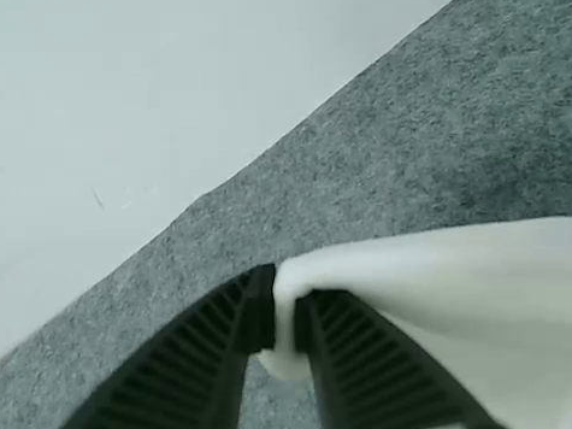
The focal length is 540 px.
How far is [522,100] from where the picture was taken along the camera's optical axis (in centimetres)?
24.8

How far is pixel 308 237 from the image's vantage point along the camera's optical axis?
0.29 m

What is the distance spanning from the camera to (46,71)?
10.45 inches

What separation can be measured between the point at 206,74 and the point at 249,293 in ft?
0.62

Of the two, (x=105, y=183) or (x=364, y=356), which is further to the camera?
(x=105, y=183)

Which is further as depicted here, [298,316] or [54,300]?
[54,300]

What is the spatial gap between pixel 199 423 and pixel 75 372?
0.32m

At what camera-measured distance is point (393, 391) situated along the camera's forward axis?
9.1cm

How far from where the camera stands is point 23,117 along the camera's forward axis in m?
0.28

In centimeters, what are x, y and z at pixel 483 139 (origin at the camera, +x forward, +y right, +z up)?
(25.3, 9.4, 3.6)

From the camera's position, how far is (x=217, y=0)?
25.9cm

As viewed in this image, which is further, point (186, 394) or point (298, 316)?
point (298, 316)

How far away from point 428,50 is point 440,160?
0.224 feet

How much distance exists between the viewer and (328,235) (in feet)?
0.94

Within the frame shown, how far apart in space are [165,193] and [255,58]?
0.356 ft

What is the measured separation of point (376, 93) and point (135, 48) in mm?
130

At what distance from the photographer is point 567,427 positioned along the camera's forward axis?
0.16 metres

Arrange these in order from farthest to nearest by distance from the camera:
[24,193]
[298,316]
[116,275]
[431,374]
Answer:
[116,275]
[24,193]
[298,316]
[431,374]

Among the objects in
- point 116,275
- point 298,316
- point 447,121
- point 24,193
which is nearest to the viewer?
point 298,316

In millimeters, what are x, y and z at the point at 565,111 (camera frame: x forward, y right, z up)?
(234, 124, 45)

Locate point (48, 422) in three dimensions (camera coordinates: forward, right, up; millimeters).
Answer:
(373, -155, -136)

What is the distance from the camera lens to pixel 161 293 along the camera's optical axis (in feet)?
1.15

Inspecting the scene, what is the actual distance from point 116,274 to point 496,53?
28.0cm
